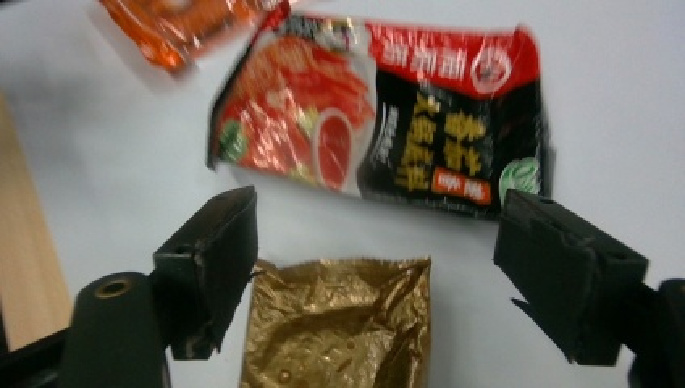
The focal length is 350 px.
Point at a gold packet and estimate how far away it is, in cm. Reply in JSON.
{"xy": [338, 328], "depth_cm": 15.5}
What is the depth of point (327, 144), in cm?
19.9
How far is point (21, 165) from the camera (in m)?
0.257
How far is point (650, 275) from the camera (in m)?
0.179
